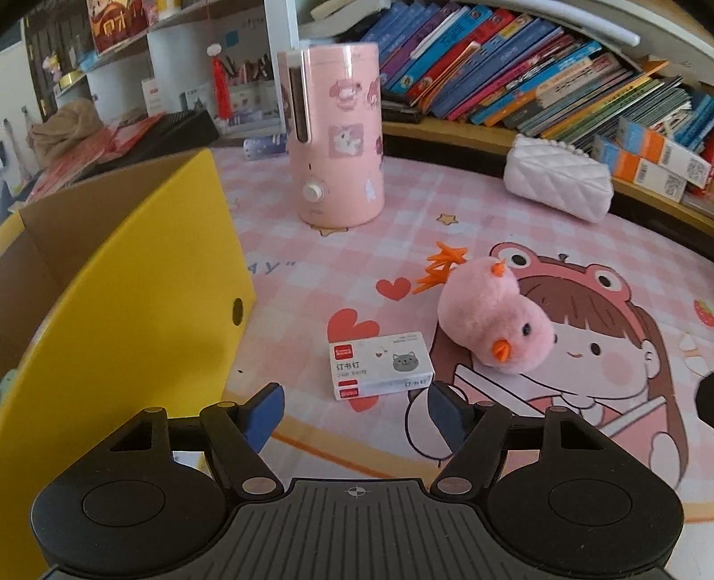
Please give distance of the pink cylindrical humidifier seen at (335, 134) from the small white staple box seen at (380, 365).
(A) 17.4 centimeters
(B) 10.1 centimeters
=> (A)
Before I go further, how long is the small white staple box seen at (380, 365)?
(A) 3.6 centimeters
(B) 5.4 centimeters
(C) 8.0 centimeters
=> (B)
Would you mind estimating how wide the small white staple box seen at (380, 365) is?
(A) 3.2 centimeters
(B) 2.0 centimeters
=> (A)
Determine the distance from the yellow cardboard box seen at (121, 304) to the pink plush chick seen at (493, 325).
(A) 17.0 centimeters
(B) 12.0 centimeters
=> (A)
